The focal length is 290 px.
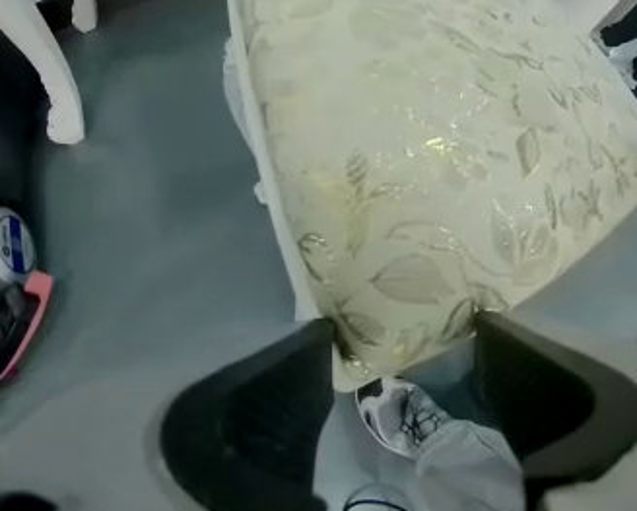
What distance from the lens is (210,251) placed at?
21.05 inches

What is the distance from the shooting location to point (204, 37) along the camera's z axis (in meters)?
0.612

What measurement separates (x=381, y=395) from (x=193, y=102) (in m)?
0.664

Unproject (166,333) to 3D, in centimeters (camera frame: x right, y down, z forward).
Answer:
(-25.7, 13.6, 50.5)

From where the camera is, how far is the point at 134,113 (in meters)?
0.565

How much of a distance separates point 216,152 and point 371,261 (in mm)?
554

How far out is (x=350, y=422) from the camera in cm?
48.2

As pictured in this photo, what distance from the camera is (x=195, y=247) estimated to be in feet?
1.748

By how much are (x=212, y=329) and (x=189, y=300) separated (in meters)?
0.062

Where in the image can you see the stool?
[445, 131]

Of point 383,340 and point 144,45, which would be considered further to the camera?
point 144,45

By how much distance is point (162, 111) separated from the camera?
570 millimetres

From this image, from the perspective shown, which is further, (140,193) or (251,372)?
(140,193)

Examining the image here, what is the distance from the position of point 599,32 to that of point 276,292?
69.54 inches

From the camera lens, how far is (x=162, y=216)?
1.759 feet

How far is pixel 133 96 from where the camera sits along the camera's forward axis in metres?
0.570

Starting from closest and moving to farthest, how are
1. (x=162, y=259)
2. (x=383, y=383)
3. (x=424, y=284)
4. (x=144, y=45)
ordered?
(x=424, y=284) → (x=383, y=383) → (x=162, y=259) → (x=144, y=45)

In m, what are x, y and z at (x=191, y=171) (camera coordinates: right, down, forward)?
(-0.250, -0.150, 0.555)
